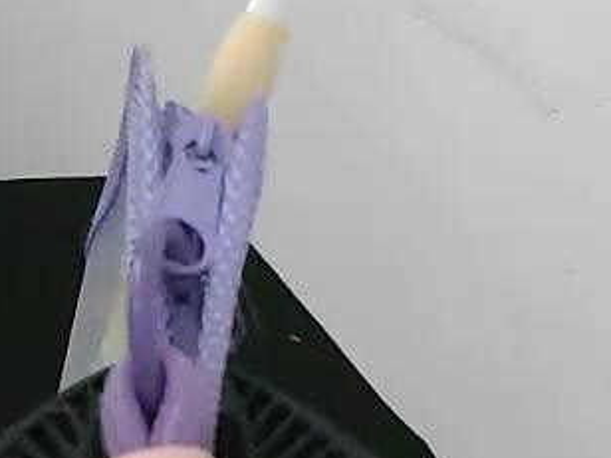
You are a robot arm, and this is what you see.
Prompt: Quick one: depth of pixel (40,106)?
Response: Maybe 93.8 cm.

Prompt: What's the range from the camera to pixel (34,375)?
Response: 46.9 cm.

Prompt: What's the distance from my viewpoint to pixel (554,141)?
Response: Pixel (554,141) sits about 60.6 cm away.

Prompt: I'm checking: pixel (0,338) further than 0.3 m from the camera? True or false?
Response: True

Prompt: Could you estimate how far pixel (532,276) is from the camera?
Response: It's about 63.0 cm away.

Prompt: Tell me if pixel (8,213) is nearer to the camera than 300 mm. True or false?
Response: False

